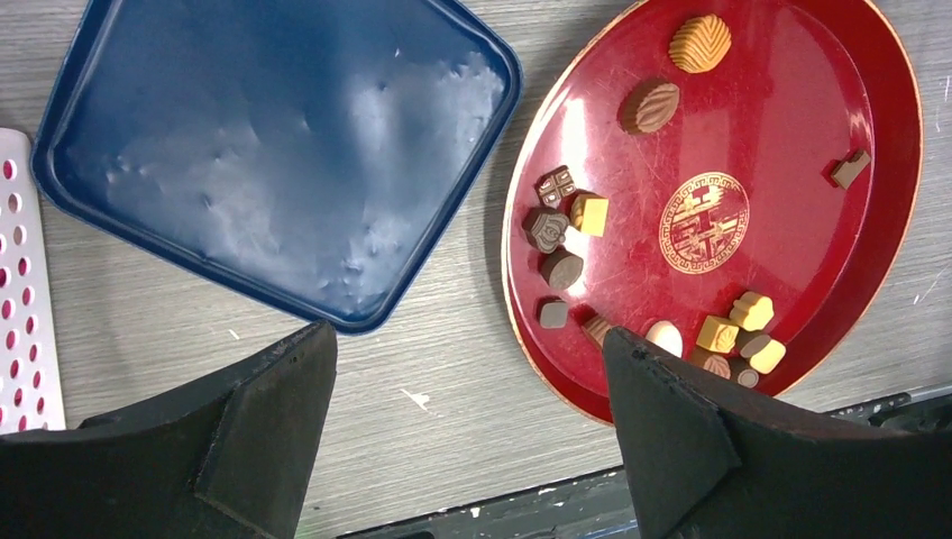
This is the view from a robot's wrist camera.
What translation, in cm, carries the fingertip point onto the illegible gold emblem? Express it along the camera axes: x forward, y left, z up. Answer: (17.9, -15.9, 5.5)
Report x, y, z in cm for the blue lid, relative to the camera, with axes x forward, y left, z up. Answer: (25.1, 10.7, 7.2)
